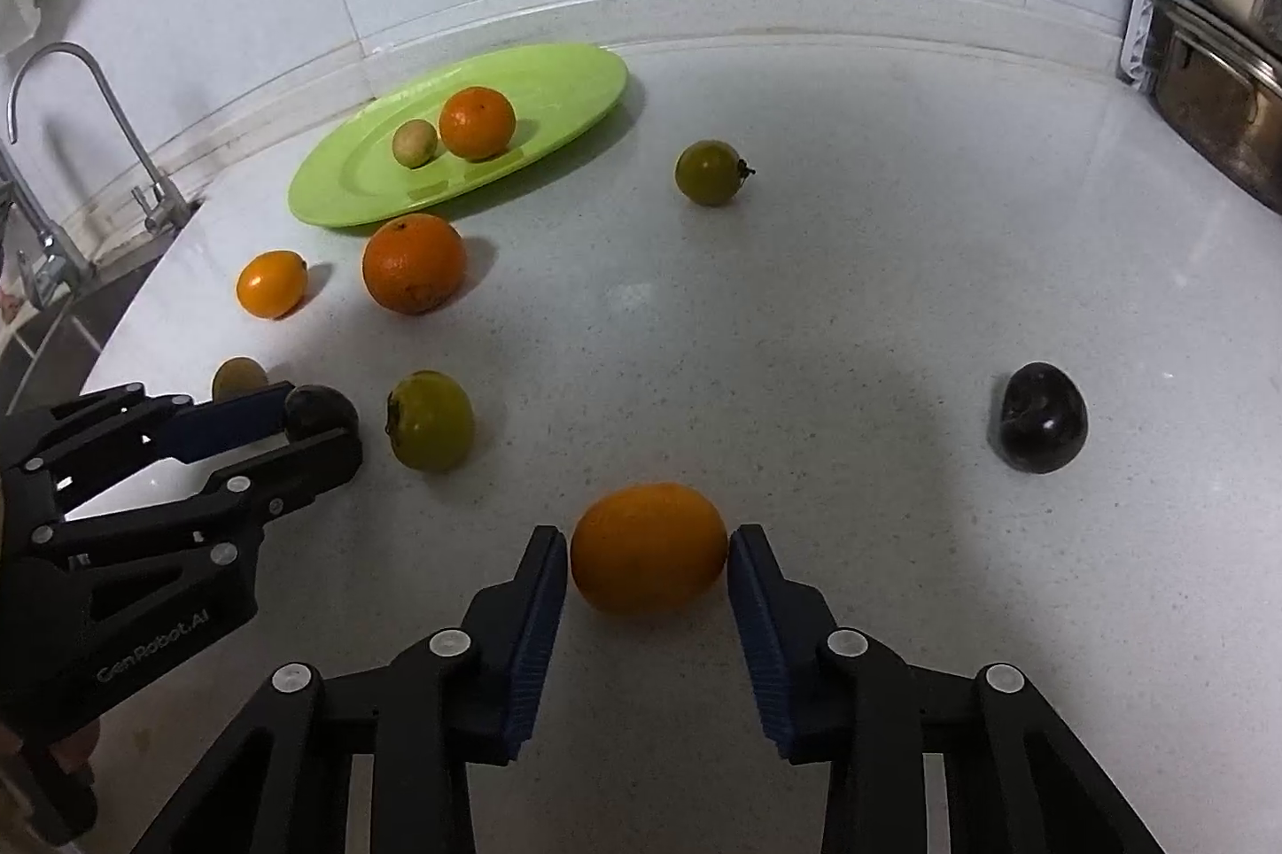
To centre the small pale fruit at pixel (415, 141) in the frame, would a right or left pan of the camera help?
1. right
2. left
2.
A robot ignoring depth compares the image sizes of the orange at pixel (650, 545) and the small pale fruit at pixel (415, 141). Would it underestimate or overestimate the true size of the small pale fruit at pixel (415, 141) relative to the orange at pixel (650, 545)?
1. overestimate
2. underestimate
2.
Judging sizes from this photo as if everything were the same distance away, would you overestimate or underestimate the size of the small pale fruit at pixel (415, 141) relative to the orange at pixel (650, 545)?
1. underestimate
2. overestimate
1.
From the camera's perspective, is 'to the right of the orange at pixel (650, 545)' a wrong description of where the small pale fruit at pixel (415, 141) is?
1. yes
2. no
1.
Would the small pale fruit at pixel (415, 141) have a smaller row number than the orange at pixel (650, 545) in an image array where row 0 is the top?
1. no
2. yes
2.
